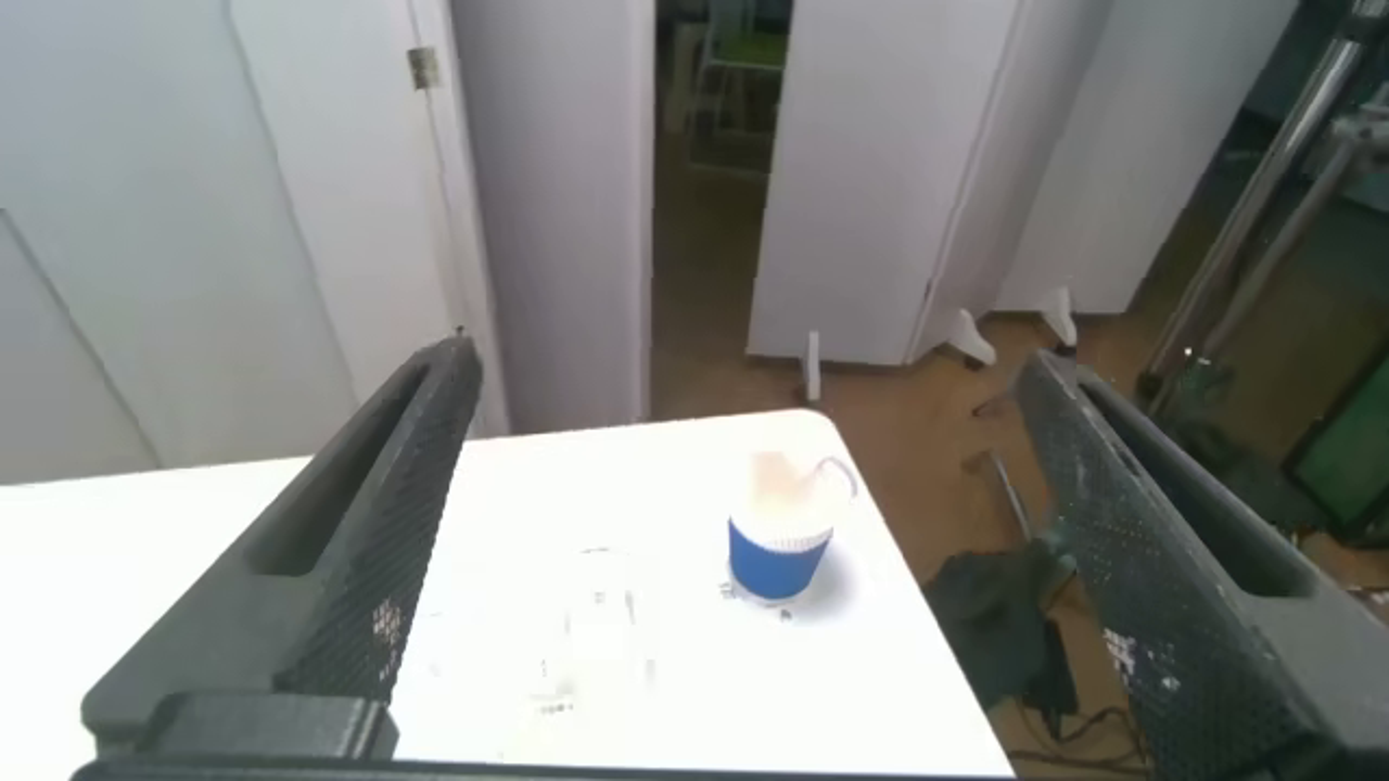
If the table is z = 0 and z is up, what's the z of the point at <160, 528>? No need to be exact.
About 0 in
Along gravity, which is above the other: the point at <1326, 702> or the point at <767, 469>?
The point at <1326, 702>
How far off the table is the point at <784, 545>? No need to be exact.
About 3 in
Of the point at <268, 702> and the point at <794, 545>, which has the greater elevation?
The point at <268, 702>
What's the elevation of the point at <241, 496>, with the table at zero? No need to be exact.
About 0 in
